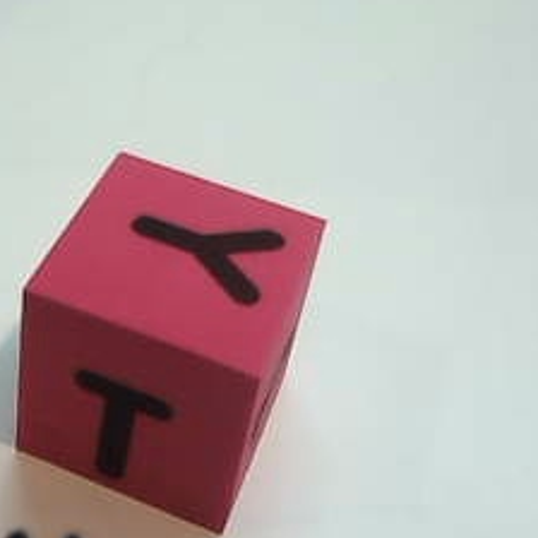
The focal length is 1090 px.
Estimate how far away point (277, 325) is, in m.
0.21
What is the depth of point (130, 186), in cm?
23.9
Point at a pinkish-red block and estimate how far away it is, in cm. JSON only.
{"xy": [162, 308], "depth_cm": 21.1}
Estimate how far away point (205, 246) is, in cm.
22.6
